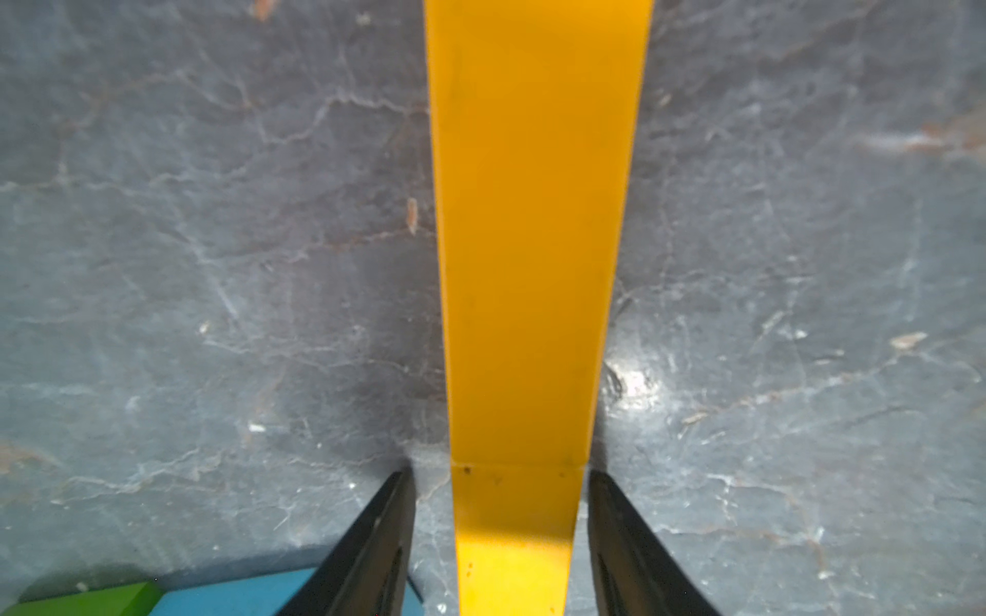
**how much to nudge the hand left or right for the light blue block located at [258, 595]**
Left: 75 millimeters

